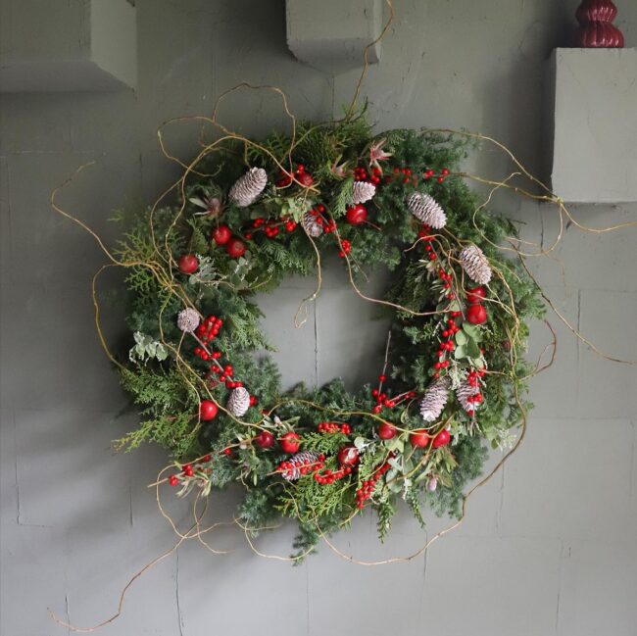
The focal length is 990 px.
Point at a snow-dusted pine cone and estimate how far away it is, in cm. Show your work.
Pixel: (434, 400)
Opposite edges: (425, 420), (445, 377)
Size in pixels = sqrt((445 - 425)^2 + (420 - 377)^2) = 47 px
Physical size: about 5.8 cm
Depth = focal length * physical size / size in pixels = 990 * 5.8 / 47 = 122.2 cm
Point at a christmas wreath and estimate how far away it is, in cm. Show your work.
Pixel: (284, 237)
Opposite edges: (123, 241), (523, 410)
Size in pixels = sqrt((523 - 123)^2 + (410 - 241)^2) = 434 px
Physical size: about 54.1 cm
Depth = focal length * physical size / size in pixels = 990 * 54.1 / 434 = 123.4 cm
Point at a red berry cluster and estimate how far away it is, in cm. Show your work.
Pixel: (215, 356)
Opposite edges: (202, 321), (251, 404)
Size in pixels = sqrt((251 - 202)^2 + (404 - 321)^2) = 96 px
Physical size: about 11.9 cm
Depth = focal length * physical size / size in pixels = 990 * 11.9 / 96 = 122.7 cm
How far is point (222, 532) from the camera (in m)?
1.35
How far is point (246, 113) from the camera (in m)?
1.29
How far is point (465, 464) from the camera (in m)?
1.25
